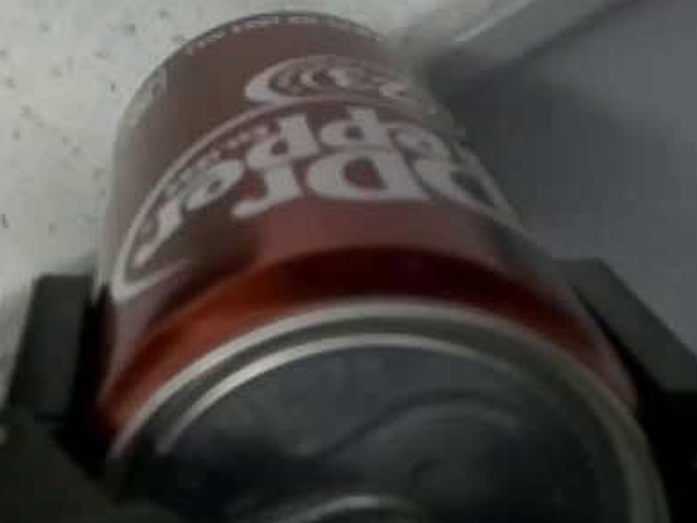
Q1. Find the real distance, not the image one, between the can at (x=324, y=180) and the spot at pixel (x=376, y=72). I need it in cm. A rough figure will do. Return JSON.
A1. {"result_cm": 4}

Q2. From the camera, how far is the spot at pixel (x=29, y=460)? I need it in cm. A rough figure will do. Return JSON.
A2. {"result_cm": 12}

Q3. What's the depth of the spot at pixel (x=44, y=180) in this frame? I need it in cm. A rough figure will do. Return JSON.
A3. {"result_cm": 28}

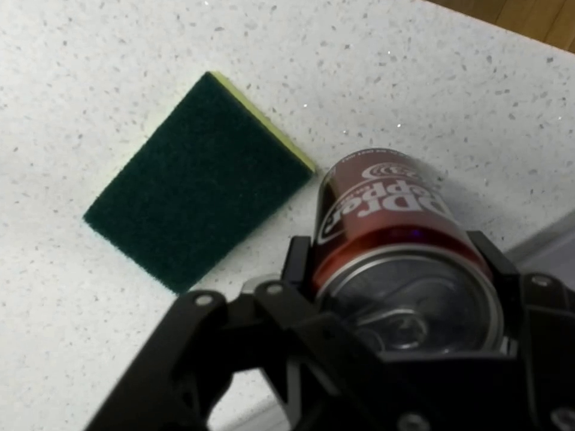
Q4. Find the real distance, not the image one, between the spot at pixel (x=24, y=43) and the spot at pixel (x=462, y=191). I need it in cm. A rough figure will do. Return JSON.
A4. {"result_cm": 23}

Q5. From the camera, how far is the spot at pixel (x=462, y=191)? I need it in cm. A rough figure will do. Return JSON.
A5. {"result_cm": 22}

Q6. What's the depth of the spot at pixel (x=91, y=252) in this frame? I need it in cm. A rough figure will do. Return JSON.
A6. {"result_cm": 27}

